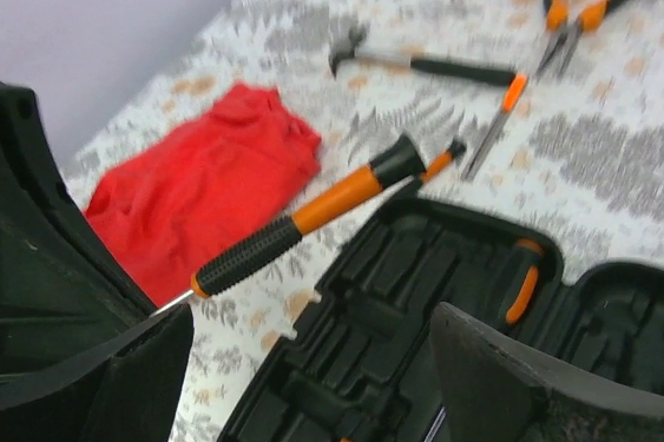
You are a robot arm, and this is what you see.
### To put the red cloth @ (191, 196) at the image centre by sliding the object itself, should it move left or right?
right

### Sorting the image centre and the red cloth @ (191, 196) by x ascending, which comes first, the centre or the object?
the object

